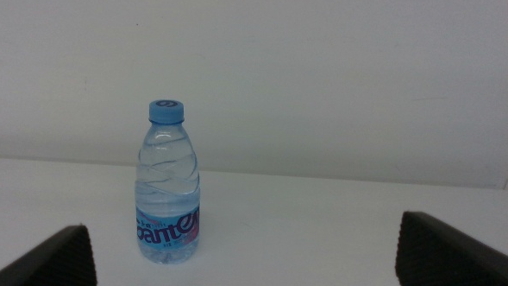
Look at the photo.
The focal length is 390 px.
* **the bottle at [167, 174] lateral displacement relative to the gripper:** Left by 6.7 cm
* **forward distance from the jaw tips along the tool axis to the bottle at [167, 174]:** 23.2 cm
